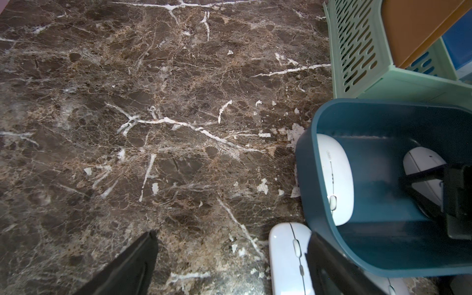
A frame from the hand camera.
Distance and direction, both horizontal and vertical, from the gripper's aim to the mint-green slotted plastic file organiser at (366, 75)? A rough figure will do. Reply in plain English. That's 18 centimetres right and 7 centimetres up.
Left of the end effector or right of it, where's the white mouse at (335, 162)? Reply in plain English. Should be right.
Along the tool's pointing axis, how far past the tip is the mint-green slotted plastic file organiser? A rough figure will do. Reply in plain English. 17 centimetres from the fingertips.
